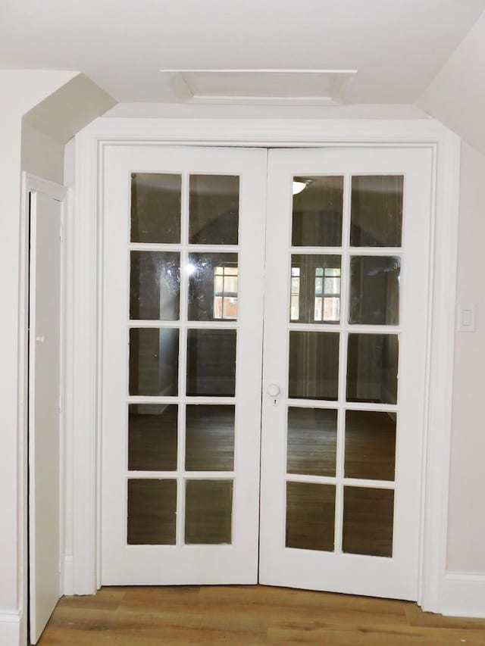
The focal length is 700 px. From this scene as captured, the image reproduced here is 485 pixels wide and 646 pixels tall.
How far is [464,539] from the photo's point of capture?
10.3 feet

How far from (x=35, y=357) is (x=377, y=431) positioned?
1571 millimetres

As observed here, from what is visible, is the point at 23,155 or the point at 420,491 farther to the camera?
the point at 420,491

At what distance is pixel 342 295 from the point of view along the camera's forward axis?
3.24m

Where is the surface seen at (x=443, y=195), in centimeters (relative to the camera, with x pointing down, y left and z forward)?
(-56, -88, 305)

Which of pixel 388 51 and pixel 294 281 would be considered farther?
pixel 294 281

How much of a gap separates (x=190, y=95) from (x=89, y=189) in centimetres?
62

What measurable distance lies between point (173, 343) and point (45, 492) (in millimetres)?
875

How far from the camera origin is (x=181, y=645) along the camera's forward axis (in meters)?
2.86

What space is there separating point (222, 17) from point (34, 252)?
1231mm

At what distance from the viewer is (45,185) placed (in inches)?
114

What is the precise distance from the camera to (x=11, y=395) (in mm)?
2727

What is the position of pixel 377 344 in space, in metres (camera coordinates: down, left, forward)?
(0.10, -0.63, 3.24)

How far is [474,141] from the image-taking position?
2914 mm

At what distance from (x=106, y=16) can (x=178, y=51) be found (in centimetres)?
38

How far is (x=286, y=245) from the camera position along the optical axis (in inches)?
128

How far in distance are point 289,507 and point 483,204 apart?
5.48 feet

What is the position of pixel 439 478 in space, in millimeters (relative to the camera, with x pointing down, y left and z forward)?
(698, -887, 3127)

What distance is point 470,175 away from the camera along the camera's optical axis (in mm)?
3031

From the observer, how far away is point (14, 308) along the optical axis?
2721mm

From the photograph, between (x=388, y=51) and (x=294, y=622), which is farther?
(x=294, y=622)
